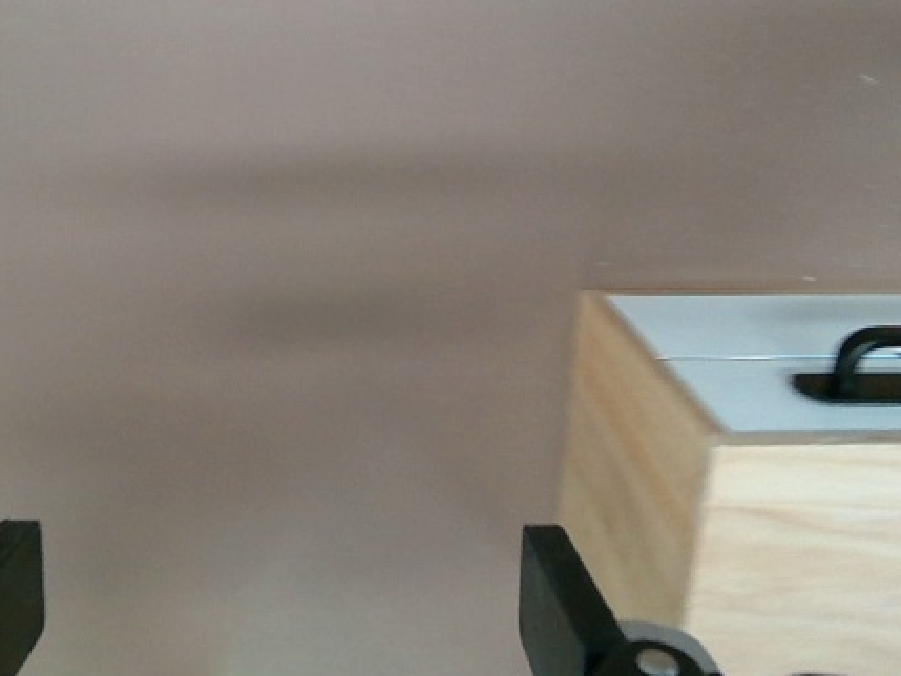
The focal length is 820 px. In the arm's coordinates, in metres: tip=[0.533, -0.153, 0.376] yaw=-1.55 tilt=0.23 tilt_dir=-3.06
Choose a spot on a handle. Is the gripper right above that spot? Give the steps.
Handle: at (872, 339)
Going straight down, the gripper lands at: (310, 145)
Error right in the picture ≈ 0.292 m
Error up in the picture ≈ -0.079 m
Picture right, in the arm's axes = (cos(yaw), sin(yaw)) = (cos(-1.55), sin(-1.55)) = (0.021, -1.000)
Picture up, in the arm's axes = (-sin(yaw), cos(yaw)) = (1.000, 0.021)
Move = error right * picture right + error up * picture up = 0.292 * (0.021, -1.000) + (-0.079) * (1.000, 0.021) = (-0.073, -0.294) m
Target = tip + move = (0.533, -0.153) + (-0.073, -0.294) = (0.460, -0.447) m
Distance to move = sqrt((-0.073)^2 + (-0.294)^2) = 0.303 m
Lined up (within 0.02 m)? 0.303 >= 0.02, so no
